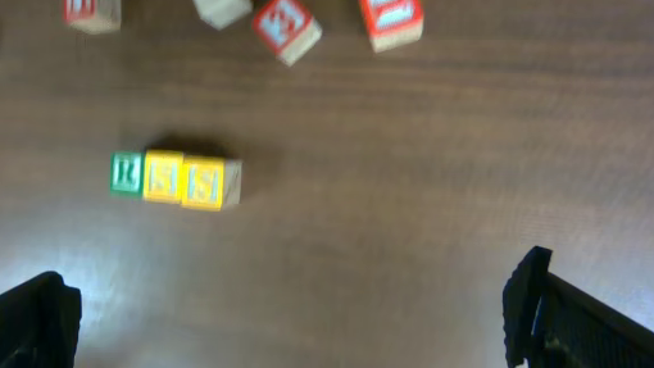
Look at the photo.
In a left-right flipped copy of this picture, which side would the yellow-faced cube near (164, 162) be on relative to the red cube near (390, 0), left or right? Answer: Right
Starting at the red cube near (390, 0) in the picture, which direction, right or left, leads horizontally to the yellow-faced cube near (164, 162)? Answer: Left
